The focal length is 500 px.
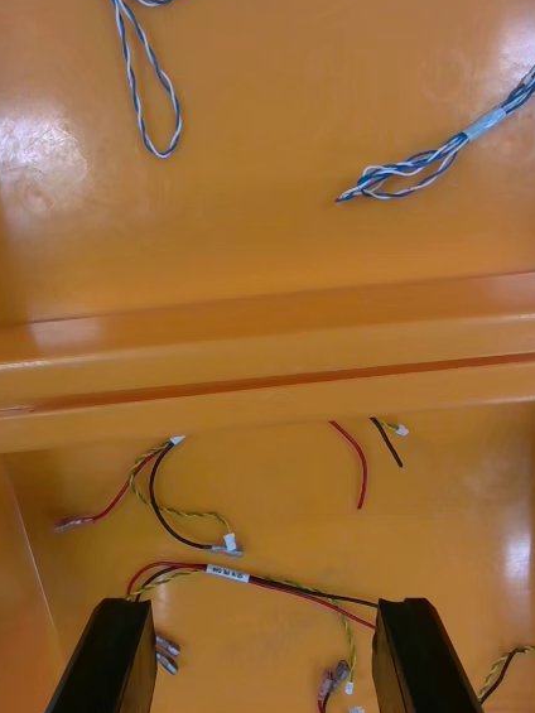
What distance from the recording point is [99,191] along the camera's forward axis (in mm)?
221

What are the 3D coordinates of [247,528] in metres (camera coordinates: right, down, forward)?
(-0.010, 0.091, 0.260)

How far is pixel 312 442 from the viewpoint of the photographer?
247mm

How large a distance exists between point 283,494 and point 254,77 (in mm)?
192

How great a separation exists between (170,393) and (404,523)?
0.497 feet

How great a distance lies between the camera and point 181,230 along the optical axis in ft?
0.734

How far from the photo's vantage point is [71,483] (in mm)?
257

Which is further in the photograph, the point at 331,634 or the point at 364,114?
the point at 331,634

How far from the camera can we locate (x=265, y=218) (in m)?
0.221

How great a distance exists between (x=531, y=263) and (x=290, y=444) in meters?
0.139

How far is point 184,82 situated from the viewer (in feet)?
0.683

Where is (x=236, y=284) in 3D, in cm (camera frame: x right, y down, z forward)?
(-1.4, -3.3, 22.9)

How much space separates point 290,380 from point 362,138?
11.1 centimetres

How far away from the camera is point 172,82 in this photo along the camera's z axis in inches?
8.20

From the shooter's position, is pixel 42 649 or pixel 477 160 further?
pixel 42 649

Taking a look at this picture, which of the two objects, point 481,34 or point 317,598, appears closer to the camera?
point 481,34

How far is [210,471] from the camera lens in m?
0.253

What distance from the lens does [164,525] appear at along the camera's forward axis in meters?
0.257

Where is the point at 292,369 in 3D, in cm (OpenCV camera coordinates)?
(0.9, 0.5, 17.4)

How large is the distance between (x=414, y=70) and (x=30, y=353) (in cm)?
18.9

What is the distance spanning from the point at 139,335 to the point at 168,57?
115 millimetres
